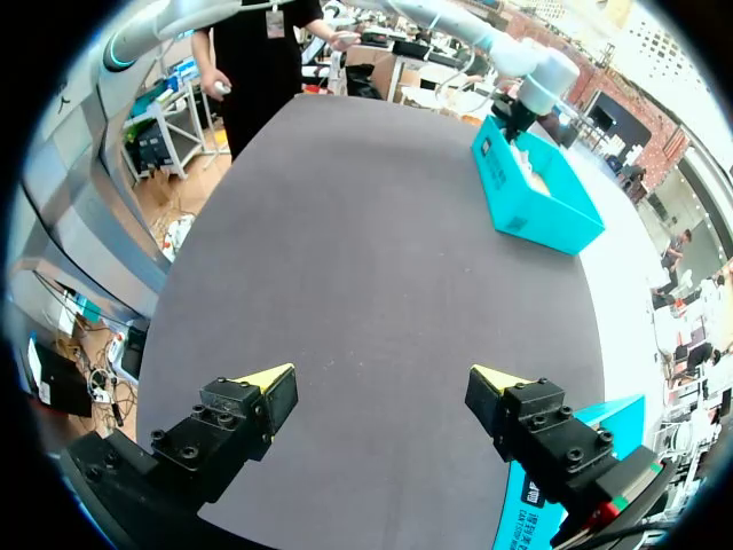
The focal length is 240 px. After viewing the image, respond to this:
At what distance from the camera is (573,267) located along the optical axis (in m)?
0.51

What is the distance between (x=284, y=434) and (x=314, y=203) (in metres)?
0.40

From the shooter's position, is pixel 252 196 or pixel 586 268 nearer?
pixel 252 196

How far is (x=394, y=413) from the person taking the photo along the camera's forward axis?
0.982 ft

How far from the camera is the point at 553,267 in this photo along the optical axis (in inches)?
19.09

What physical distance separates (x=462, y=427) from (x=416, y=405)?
85mm

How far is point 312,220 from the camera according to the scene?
0.42 metres

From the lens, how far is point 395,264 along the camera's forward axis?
0.41 m

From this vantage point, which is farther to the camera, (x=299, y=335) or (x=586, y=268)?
(x=586, y=268)

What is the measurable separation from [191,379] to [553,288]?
2.374ft

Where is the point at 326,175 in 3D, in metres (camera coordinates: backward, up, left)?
(-0.480, 0.230, 0.123)

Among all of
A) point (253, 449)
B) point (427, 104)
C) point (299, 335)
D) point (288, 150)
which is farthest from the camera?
point (427, 104)

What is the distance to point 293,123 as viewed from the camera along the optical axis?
57.6 cm

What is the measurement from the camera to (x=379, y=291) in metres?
0.38

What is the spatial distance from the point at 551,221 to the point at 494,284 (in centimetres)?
21.7

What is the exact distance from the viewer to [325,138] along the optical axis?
0.55 m

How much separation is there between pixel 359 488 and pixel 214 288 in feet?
1.24

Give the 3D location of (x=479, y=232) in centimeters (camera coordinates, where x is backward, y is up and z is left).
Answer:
(-48.0, 10.6, -20.5)

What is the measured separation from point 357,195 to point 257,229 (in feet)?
0.69

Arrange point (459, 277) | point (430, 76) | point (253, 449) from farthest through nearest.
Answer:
point (430, 76) > point (459, 277) > point (253, 449)

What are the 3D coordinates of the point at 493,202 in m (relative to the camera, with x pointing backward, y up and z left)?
(-0.505, 0.187, -0.258)

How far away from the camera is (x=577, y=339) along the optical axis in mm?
407

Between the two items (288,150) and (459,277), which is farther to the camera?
(288,150)
